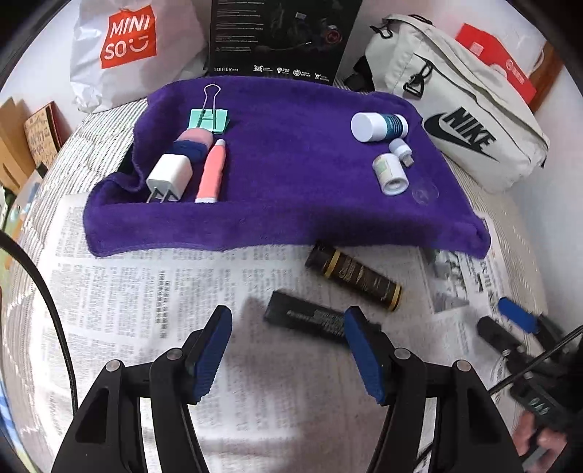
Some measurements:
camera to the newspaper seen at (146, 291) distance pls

13.3 centimetres

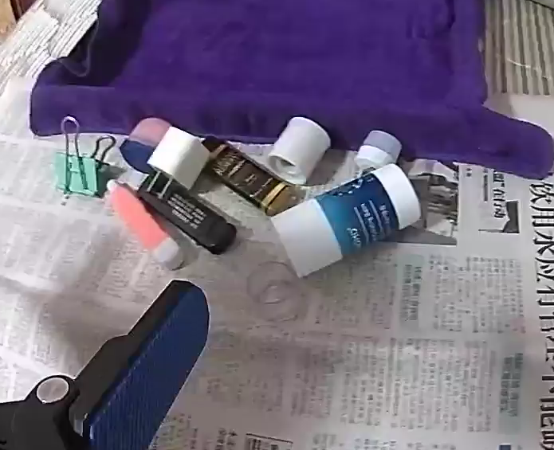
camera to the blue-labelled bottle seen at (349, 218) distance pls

24.9 centimetres

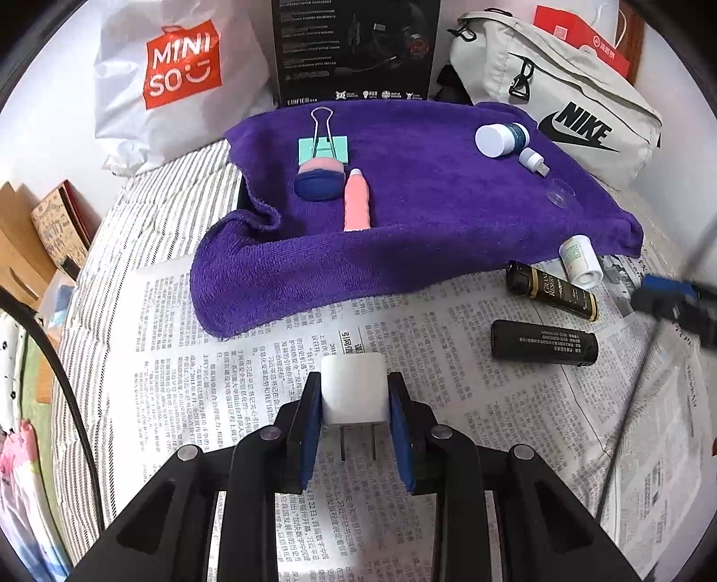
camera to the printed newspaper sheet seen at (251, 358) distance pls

13.2 centimetres

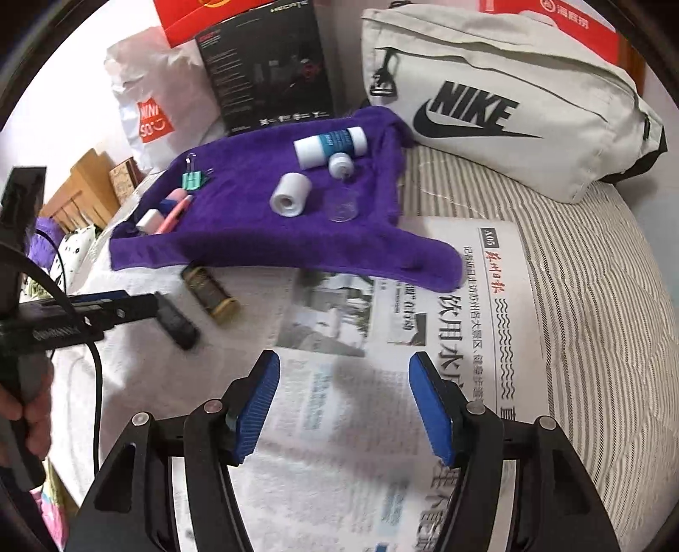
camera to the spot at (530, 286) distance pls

15.4 centimetres

